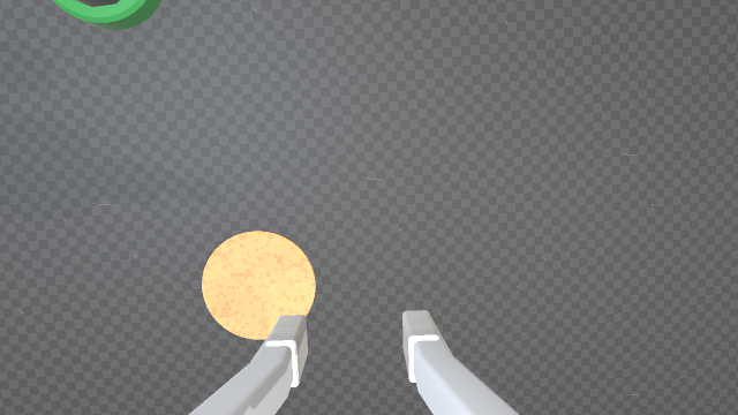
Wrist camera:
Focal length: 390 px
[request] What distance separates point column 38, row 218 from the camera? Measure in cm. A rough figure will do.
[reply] 33 cm.
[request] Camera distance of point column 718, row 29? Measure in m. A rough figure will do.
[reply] 0.34 m.
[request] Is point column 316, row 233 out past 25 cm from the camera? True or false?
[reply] True.
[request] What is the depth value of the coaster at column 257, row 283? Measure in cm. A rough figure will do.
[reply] 34 cm.
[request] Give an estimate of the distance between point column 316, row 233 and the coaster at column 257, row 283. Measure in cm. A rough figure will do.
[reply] 7 cm.
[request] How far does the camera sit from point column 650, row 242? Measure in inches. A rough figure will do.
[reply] 14 in.
